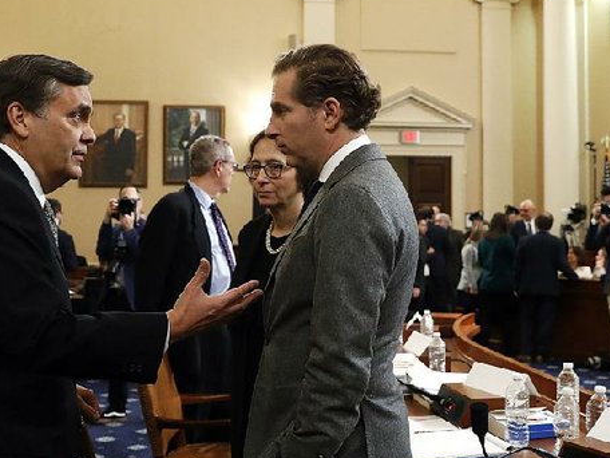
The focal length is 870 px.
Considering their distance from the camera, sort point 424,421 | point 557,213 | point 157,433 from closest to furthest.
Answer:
point 424,421, point 157,433, point 557,213

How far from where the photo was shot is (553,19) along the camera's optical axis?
488 inches

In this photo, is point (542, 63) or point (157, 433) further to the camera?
point (542, 63)

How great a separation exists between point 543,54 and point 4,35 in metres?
7.72

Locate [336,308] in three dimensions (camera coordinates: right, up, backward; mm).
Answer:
(54, -137, -1497)

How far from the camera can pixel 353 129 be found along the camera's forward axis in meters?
1.71

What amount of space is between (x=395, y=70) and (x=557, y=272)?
5546 mm

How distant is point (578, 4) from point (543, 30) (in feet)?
2.18

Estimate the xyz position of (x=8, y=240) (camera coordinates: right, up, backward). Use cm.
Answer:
(-54, -2, -161)

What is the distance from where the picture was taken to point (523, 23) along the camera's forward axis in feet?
42.8

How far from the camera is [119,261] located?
7042 mm

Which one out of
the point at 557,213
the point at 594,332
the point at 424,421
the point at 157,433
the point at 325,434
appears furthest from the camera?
the point at 557,213

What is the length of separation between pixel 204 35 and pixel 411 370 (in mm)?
10190

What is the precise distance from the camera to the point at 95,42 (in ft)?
41.1

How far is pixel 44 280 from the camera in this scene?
5.35 ft

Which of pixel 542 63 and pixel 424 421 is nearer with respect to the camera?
pixel 424 421

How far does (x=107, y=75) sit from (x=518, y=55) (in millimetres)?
6044

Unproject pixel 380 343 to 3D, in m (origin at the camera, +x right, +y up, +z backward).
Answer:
(0.14, -0.21, -1.61)

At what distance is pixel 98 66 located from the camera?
41.1 ft

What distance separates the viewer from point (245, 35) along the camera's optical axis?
12678mm

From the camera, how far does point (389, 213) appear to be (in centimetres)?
157

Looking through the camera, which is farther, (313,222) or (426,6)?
(426,6)

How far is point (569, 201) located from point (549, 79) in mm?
1799
